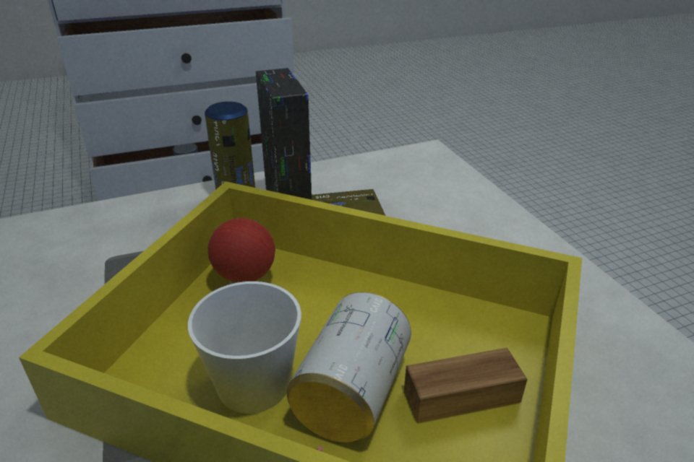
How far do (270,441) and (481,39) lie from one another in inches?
150.54

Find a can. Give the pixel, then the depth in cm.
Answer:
(230, 144), 70.0 cm

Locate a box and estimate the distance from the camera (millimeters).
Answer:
[285, 133], 612 millimeters

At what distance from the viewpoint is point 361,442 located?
0.458 m

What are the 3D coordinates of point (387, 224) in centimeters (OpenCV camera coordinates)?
(4.3, -0.7, 59.7)

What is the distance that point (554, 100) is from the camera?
287.5 centimetres

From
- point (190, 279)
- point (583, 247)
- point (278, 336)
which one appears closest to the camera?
point (278, 336)

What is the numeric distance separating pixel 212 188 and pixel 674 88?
10.002ft

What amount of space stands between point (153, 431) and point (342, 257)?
0.292 meters

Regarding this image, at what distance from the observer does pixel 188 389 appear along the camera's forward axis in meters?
0.502

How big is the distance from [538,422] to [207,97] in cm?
136.5

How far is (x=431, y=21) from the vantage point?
12.198 ft

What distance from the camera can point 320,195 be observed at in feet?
2.404

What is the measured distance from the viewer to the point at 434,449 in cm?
45.3

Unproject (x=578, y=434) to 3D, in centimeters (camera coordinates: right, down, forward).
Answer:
(19.3, 16.9, 46.9)

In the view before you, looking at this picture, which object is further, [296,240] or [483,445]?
[296,240]

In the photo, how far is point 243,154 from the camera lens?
717 millimetres

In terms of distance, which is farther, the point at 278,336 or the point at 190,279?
the point at 190,279

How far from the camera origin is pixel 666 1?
14.037 feet
